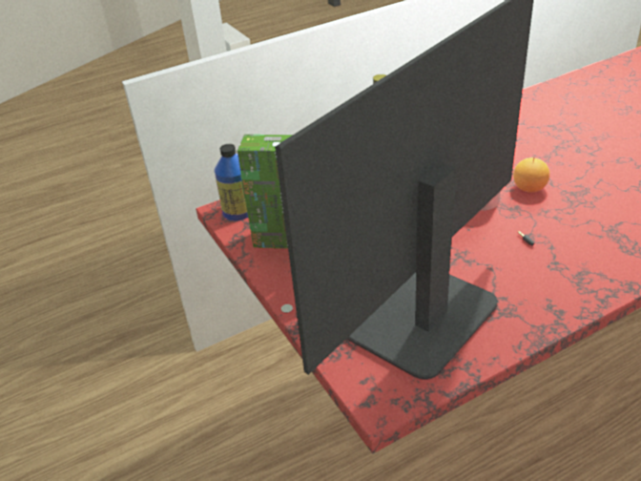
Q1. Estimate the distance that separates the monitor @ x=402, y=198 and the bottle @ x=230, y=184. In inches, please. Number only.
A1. 19.2

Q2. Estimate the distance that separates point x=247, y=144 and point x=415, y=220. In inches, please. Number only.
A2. 14.0

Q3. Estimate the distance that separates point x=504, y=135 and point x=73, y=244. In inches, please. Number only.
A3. 76.6

